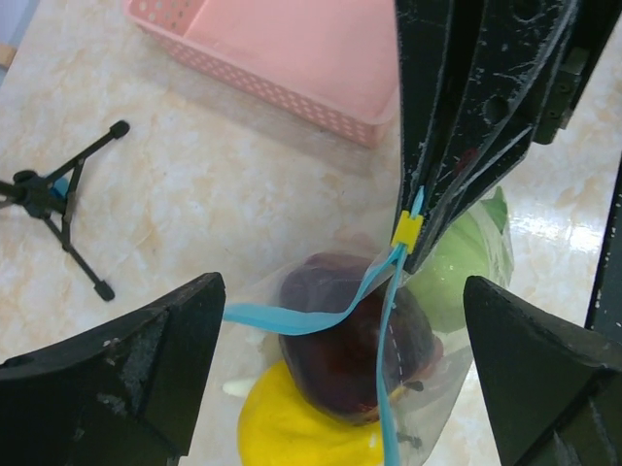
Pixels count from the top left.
Please report the distance between the lens and the yellow fruit @ 300,431. Report lengths in inches. Round it. It's about 8 inches away.
How far is the point at 150,292 from where the picture was taken? Report lengths in inches. Round it. It's roughly 18 inches from the lens.
How much distance separates the camera from the point at 390,131? Report lengths in inches. Round it. Its depth is about 18 inches.
Going by depth from the camera, is the point at 514,443 the nearer one relative to the point at 283,204? yes
What's the length of the vector from the yellow fruit @ 300,431 to the point at 283,204? Report lengths in inches. Round it. They're about 11 inches apart.
How far is the point at 103,306 located from the point at 390,131? Report lengths in inches. Round it. ~14 inches
